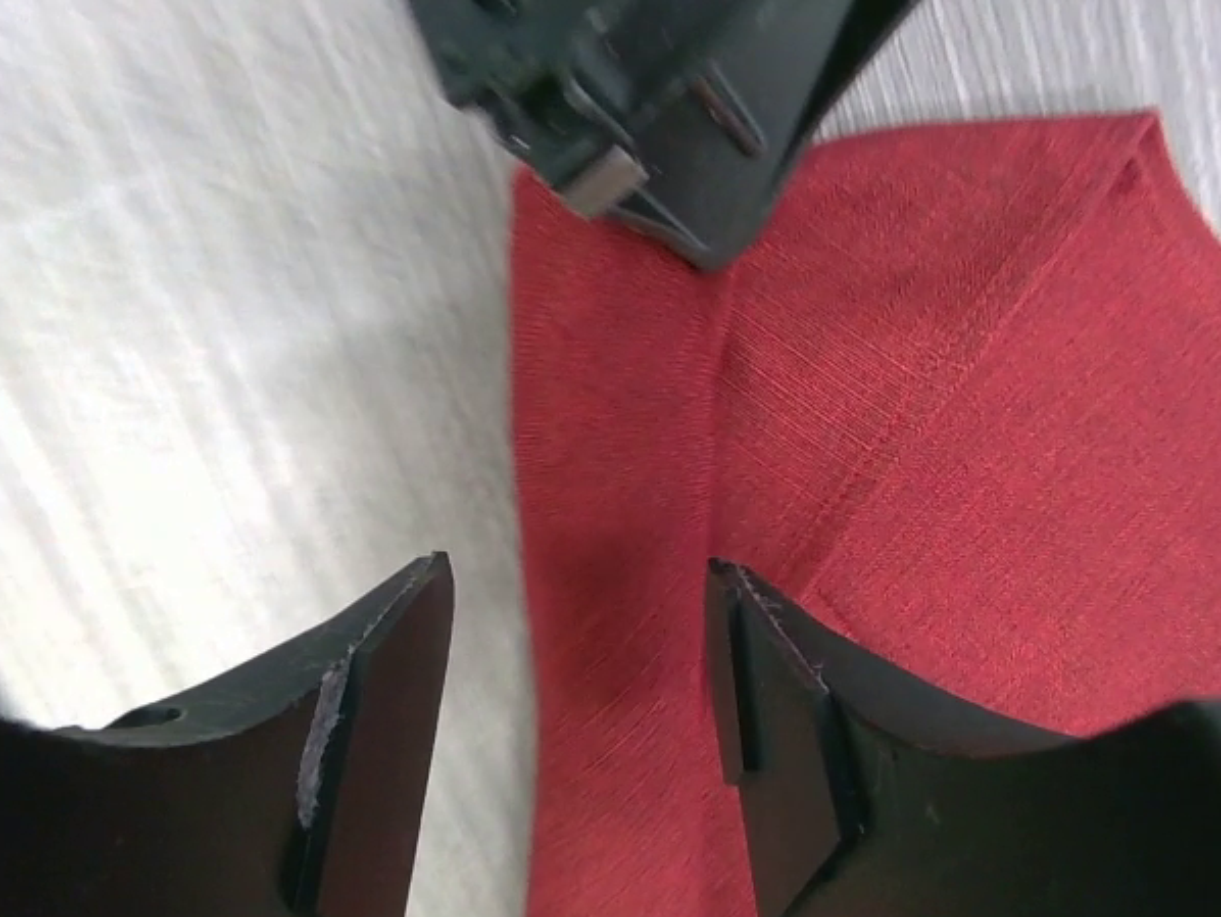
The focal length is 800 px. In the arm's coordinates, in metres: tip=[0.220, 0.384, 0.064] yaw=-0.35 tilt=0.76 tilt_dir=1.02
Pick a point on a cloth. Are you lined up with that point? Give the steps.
Cloth: pixel (952, 409)
Going straight down, the gripper lands at: (561, 558)
Error right in the image ≈ 0.105 m
Error up in the image ≈ 0.032 m
Image right, in the arm's axes = (cos(yaw), sin(yaw)) = (cos(-0.35), sin(-0.35)) = (0.939, -0.343)
Image up, in the arm's axes = (-sin(yaw), cos(yaw)) = (0.343, 0.939)
Move = error right × image right + error up × image up = 0.105 × (0.939, -0.343) + 0.032 × (0.343, 0.939) = (0.110, -0.006) m
New position = tip + move = (0.220, 0.384) + (0.110, -0.006) = (0.330, 0.378) m
Length of the move = √(0.110² + (-0.006)²) = 0.110 m
Lined up (within 0.02 m)? 0.110 ≥ 0.02, so no
